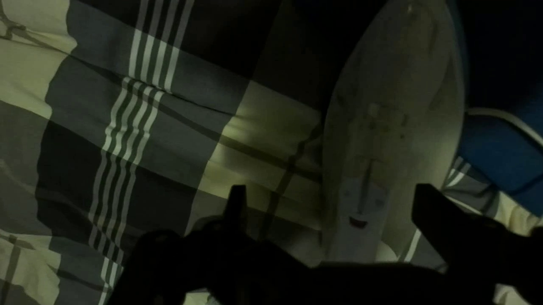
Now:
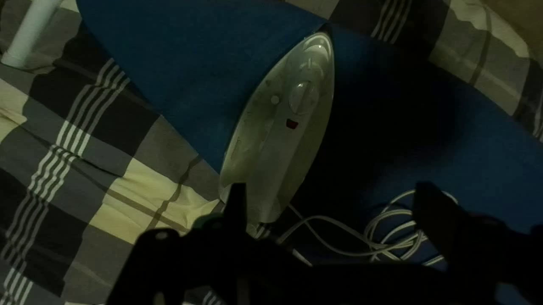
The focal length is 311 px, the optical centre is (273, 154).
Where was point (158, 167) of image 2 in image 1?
[290, 91]
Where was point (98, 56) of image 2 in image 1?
out of view
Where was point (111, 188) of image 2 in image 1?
[224, 134]
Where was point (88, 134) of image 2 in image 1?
[175, 47]
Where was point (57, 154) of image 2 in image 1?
[135, 92]
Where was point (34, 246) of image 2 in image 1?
[127, 228]
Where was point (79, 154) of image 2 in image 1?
[167, 86]
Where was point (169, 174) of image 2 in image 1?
[307, 97]
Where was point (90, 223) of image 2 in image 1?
[200, 187]
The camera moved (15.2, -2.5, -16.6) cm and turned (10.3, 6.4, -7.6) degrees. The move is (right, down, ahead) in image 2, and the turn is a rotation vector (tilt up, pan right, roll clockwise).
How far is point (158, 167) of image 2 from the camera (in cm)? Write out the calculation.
Match in image 1: (290, 91)
Lens distortion: small
With the camera's turn undone = (290, 91) rotated by (-10.3, -6.4, 7.6) degrees = (260, 148)
Parallax in x = 260 − 158 = 102 px
Pixels from centre = 260 − 273 = -13 px
Depth = (focal length × move right − pixels from centre × move ahead) / parallax = (311 × 15.2 − (-13) × (-16.6)) / 102 = (4727.2 − 215.8) / 102 = 4511.4 / 102 = 44.2 cm
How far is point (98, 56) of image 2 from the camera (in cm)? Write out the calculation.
Match in image 1: out of view, so can't triangulate
Depth by eye ≈ 41.8 cm
